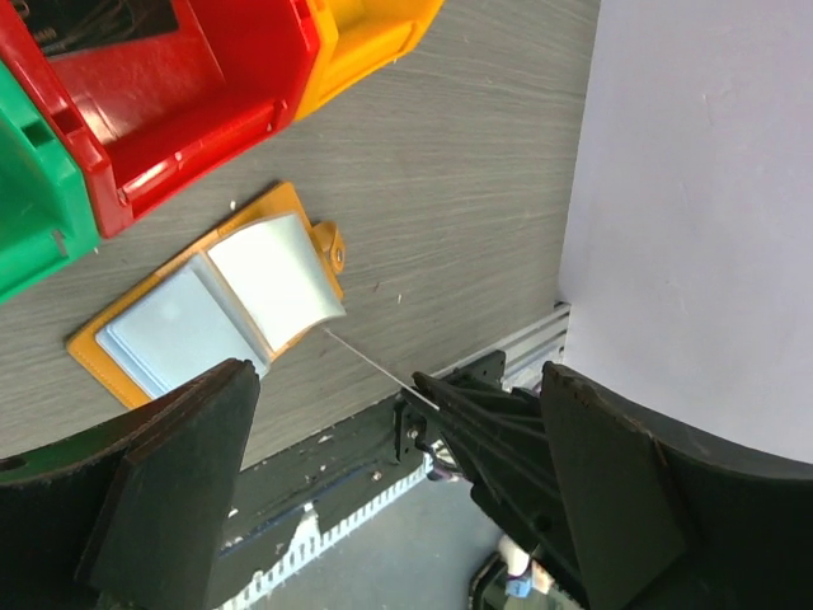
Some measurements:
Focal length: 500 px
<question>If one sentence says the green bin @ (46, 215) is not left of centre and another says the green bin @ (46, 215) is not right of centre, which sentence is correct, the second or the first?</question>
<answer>The second.</answer>
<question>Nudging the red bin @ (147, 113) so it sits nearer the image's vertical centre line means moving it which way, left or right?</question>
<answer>Right.</answer>
